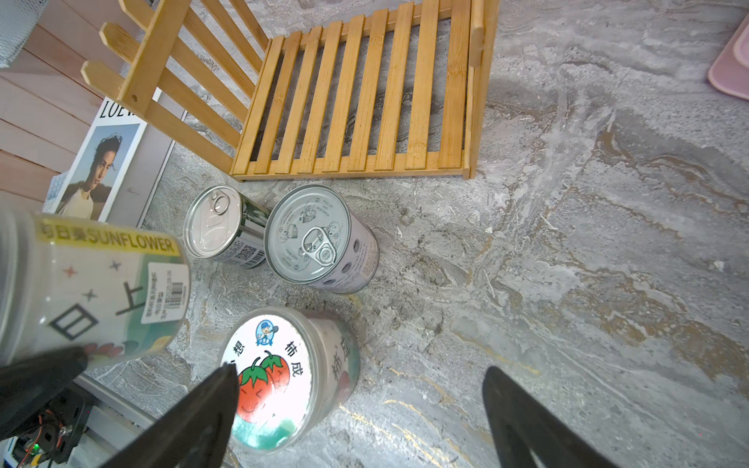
* **the tomato jar located at (292,351) left/right of gripper:** Left
* **the tomato jar located at (292,351) ahead of fingertips along the tool axis:** 0.058 m
